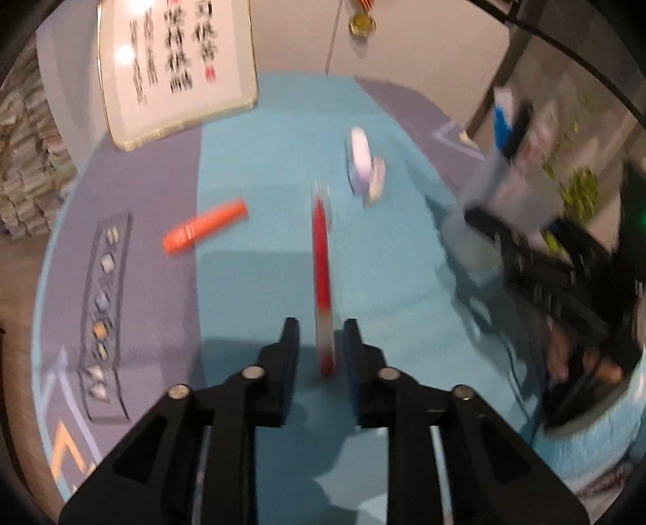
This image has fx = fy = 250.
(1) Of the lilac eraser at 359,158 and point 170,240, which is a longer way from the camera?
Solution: The lilac eraser at 359,158.
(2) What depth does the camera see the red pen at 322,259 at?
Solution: 6.7 inches.
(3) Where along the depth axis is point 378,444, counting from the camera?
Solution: 4.6 inches.
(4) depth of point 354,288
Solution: 6.5 inches.
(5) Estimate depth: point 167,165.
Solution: 7.7 inches.
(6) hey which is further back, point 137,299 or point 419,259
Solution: Point 419,259.
